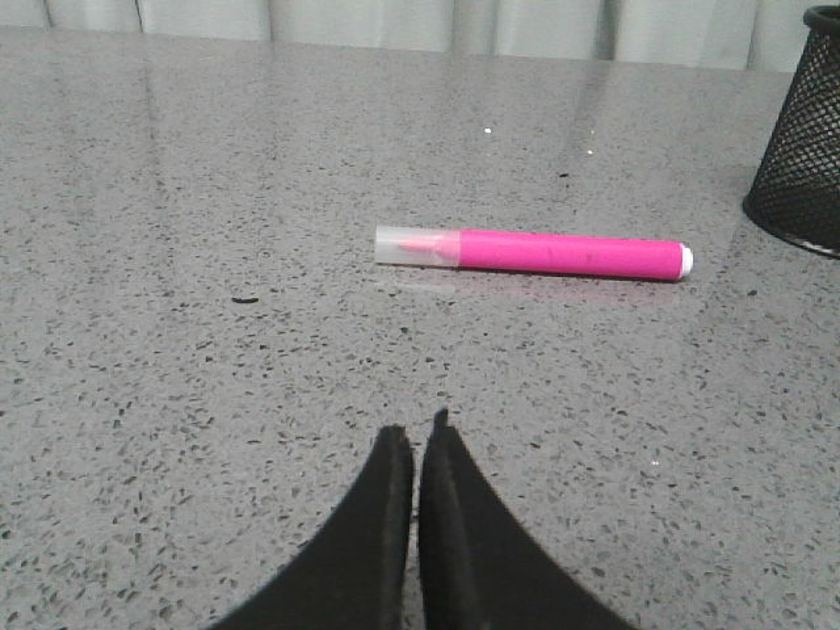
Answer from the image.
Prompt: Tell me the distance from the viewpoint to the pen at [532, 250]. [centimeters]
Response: 26.3 cm

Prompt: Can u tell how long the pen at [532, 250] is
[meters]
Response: 0.131 m

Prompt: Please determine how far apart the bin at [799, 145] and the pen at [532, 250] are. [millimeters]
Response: 137 mm

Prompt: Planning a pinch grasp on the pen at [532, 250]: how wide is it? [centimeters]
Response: 1.6 cm

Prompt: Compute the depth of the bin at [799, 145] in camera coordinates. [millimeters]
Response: 293 mm

